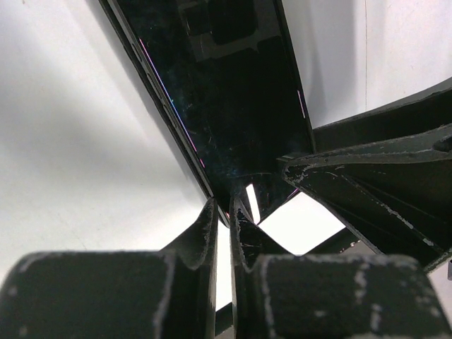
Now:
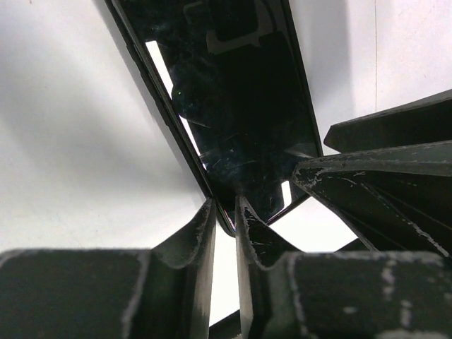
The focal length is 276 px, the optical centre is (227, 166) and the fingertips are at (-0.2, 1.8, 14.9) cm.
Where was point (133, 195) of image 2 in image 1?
[132, 194]
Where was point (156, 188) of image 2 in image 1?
[155, 185]
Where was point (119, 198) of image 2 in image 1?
[118, 196]
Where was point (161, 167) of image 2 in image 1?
[159, 165]
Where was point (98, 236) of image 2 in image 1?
[100, 234]
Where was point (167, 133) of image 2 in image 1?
[166, 132]
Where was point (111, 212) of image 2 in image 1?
[111, 210]
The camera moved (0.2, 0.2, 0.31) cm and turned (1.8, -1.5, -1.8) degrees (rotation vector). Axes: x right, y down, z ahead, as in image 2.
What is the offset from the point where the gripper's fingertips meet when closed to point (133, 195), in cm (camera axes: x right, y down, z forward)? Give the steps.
In image 1: (132, 194)
Lens distortion: small
Without the rotation = (132, 194) rotated by (-1.8, 1.5, 1.8) degrees = (139, 200)
Shift in x = 139 - 133 = 6 px, too small to triangulate
Depth: about 13.3 cm
Right of the camera = (x - centre x) * depth / focal length = (133 - 227) * 13.3 / 276 = -4.5 cm
Down from the camera = (y - centre y) * depth / focal length = (195 - 166) * 13.3 / 276 = 1.4 cm
Offset = (right, down, depth) - fingertips = (-4.5, 1.4, 13.3) - (-0.2, 1.8, 14.9) = (-4.3, -0.4, -1.6) cm
Is that point where the fingertips would close? maybe
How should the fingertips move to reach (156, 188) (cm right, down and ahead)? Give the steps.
In image 1: (155, 185)
Lens distortion: small
Without the rotation = (155, 185) rotated by (-1.8, 1.5, 1.8) degrees = (162, 191)
Shift in x = 162 - 156 = 6 px, too small to triangulate
Depth: about 13.6 cm
Right of the camera = (x - centre x) * depth / focal length = (156 - 227) * 13.6 / 276 = -3.5 cm
Down from the camera = (y - centre y) * depth / focal length = (188 - 166) * 13.6 / 276 = 1.1 cm
Offset = (right, down, depth) - fingertips = (-3.5, 1.1, 13.6) - (-0.2, 1.8, 14.9) = (-3.3, -0.7, -1.3) cm
Is that point where the fingertips would close? maybe
